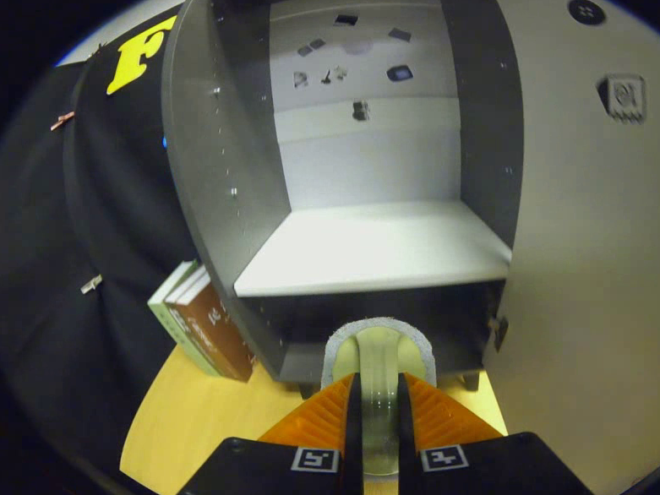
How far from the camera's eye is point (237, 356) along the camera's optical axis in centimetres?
50.5

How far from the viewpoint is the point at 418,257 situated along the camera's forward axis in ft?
1.087

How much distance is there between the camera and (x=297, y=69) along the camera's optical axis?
1.422 ft

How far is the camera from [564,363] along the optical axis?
15.1cm

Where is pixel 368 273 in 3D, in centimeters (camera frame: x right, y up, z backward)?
(4.3, -3.4, -31.6)

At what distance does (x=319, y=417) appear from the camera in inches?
3.79

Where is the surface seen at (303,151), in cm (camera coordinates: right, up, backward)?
(-5.7, 21.4, -51.3)

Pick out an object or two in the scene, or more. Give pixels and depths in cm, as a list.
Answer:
- light wooden tabletop [213,422]: 41.8 cm
- cabinet [340,228]: 45.0 cm
- pale shelf [373,249]: 36.6 cm

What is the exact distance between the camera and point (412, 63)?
1.295 ft

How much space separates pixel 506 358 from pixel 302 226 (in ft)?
1.288

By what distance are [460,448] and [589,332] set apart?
0.541ft

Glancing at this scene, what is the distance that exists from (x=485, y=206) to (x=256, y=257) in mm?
359

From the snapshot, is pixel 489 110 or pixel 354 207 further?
pixel 354 207

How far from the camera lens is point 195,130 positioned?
10.31 inches

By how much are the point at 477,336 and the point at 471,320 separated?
0.042 meters

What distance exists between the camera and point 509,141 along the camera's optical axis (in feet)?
0.860

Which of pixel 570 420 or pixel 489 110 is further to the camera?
pixel 489 110

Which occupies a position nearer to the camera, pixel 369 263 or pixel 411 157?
pixel 369 263
